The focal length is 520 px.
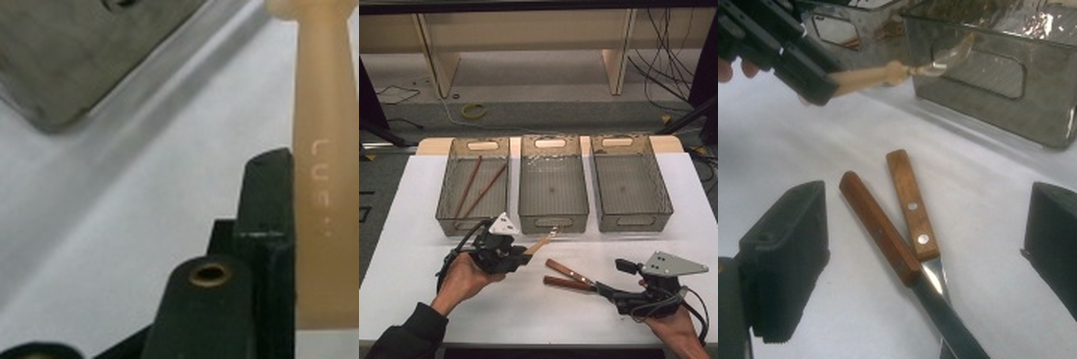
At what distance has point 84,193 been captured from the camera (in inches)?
6.78

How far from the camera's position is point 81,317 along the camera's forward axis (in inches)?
6.22

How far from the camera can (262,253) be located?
7.0 centimetres

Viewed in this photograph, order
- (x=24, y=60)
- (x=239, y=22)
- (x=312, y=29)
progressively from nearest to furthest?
(x=312, y=29)
(x=24, y=60)
(x=239, y=22)

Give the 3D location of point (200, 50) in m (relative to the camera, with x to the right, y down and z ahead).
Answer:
(0.008, -0.046, 0.187)

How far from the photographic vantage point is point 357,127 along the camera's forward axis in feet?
0.279

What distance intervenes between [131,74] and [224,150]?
44mm

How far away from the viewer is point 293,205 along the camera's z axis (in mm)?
83

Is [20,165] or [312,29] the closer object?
[312,29]

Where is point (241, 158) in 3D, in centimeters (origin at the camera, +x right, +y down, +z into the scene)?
(2.1, -0.7, 17.1)

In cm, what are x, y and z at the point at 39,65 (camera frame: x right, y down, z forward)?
(-3.6, -3.1, 14.8)

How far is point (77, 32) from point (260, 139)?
6.5cm

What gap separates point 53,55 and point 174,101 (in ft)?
0.151

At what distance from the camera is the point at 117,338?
0.154 metres

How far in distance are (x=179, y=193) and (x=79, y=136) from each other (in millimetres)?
39

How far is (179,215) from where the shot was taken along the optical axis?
0.544ft

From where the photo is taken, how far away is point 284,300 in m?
0.071

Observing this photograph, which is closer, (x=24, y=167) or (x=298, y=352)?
(x=298, y=352)

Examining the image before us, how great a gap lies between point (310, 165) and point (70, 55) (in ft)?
0.307

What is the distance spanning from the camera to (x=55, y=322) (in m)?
0.158

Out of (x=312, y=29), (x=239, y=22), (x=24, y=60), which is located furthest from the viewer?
(x=239, y=22)

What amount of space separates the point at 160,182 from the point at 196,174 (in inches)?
0.45

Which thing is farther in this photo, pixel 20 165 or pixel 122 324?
pixel 20 165
